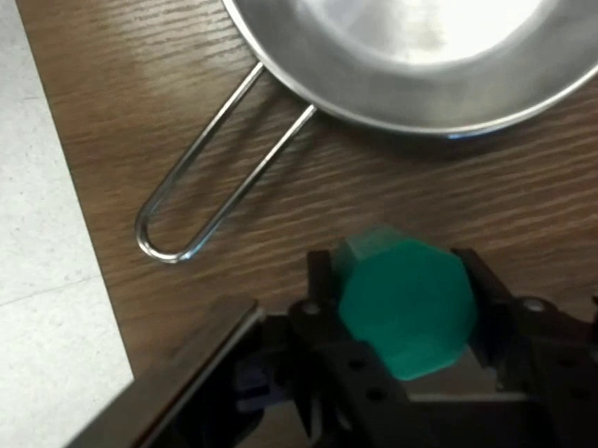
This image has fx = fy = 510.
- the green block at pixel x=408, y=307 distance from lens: 13.5 cm.
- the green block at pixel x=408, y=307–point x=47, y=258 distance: 89.5 cm.
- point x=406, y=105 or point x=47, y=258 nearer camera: Point x=406, y=105.
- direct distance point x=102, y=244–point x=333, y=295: 9.8 cm.
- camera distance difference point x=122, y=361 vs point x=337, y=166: 74.0 cm.
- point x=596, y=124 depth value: 17.2 cm.
